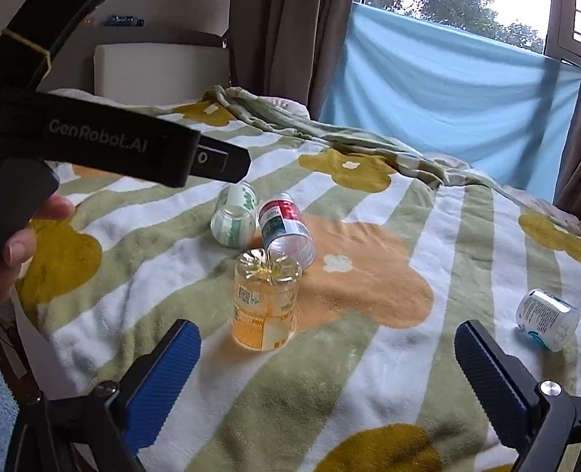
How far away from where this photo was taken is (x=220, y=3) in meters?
1.16

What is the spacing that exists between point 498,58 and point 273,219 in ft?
3.82

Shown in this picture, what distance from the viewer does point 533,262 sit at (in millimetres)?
419

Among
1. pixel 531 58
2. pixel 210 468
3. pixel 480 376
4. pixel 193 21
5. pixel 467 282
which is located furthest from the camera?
pixel 193 21

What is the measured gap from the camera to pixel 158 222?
1.432 feet

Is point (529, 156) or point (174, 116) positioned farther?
point (529, 156)

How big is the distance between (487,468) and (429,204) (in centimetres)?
54.6

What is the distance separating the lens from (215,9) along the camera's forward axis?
115.7cm

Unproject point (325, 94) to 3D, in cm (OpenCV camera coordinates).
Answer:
(14.0, -61.3, 121.0)

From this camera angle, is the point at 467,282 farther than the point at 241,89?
No

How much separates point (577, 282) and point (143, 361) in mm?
616

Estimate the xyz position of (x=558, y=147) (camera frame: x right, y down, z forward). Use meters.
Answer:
(1.058, -0.367, 0.825)

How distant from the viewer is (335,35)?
103.9 centimetres

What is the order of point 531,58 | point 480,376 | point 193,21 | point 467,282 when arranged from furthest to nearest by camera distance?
point 193,21, point 531,58, point 467,282, point 480,376

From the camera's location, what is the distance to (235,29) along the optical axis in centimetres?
117.1

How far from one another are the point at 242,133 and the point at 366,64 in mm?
700

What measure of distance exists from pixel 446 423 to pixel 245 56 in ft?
4.73

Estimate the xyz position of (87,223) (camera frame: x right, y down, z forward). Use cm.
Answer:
(-31.0, -1.9, 38.8)

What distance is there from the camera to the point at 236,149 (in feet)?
0.46

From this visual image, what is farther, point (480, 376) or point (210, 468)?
point (210, 468)

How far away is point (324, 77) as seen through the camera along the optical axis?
1.15m

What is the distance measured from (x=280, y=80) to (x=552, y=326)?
1225 mm

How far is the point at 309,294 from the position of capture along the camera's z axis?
347mm
